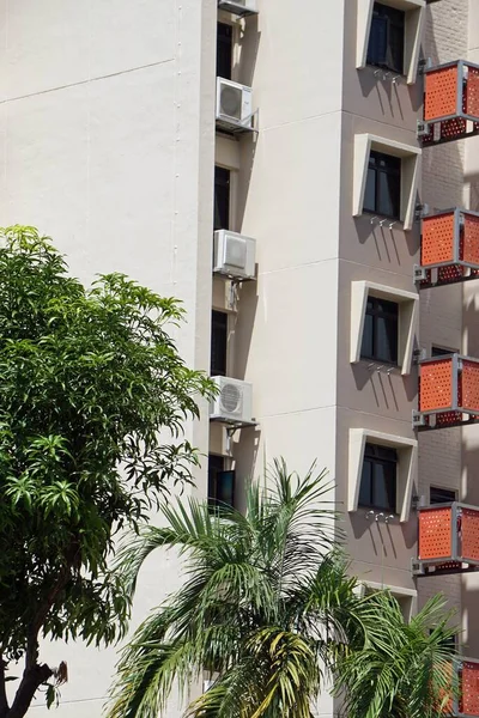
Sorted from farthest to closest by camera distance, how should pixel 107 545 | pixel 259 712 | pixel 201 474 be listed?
pixel 201 474, pixel 107 545, pixel 259 712

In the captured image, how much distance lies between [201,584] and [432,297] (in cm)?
1478

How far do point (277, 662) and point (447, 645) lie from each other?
2.15 m

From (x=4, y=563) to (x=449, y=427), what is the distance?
13940 millimetres

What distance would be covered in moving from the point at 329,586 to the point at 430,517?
11823 mm

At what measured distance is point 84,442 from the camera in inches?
1215

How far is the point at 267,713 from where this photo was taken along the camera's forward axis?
92.2ft

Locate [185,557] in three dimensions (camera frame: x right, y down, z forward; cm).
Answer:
(-86, 312, 3938)

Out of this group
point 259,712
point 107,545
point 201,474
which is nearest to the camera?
point 259,712

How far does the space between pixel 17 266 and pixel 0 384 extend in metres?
1.93

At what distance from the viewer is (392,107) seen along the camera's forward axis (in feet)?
139

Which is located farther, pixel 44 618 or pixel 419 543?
pixel 419 543

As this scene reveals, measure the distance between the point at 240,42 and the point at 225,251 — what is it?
4100 mm

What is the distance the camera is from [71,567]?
3142 centimetres

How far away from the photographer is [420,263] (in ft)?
138

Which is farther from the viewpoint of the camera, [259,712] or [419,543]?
[419,543]

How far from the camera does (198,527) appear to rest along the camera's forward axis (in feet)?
97.5

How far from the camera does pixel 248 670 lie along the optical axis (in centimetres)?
2870

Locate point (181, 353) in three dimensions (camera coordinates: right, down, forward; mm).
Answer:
(-945, -88, 40750)

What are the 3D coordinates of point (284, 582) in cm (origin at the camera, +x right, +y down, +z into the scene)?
(53, 264, 2955)

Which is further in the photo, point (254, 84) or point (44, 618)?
point (254, 84)

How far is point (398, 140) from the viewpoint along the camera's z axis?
42219 millimetres

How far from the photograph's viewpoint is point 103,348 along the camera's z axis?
101ft
